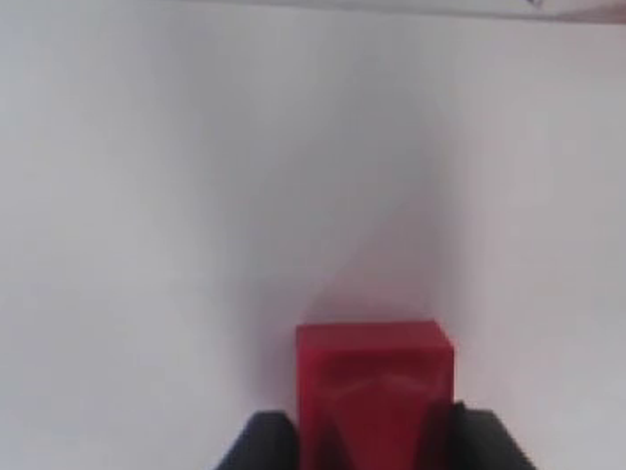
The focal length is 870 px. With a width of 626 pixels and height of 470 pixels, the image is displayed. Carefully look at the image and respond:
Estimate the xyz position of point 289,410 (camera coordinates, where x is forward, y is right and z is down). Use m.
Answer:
(0.134, -0.003, 0.027)

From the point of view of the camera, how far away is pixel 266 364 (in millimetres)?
132

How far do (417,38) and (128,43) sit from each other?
4.1 cm

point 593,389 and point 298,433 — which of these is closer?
point 298,433

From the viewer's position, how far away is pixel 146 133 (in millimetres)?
125

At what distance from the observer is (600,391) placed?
0.448ft

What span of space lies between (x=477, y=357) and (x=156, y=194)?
0.055m

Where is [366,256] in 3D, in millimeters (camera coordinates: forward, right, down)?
(130, 8, 3)

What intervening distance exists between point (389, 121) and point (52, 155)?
0.157 ft

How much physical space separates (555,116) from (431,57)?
2.1cm

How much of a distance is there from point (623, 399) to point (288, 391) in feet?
0.175

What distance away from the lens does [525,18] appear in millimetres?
125

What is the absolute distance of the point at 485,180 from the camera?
0.424 ft

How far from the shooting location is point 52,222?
12.7 cm

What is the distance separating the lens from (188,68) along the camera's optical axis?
0.407 feet

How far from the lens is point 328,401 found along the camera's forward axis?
0.111m

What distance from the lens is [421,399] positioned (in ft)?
0.363

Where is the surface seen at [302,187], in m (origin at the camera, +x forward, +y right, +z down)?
(0.128, -0.002, -0.007)
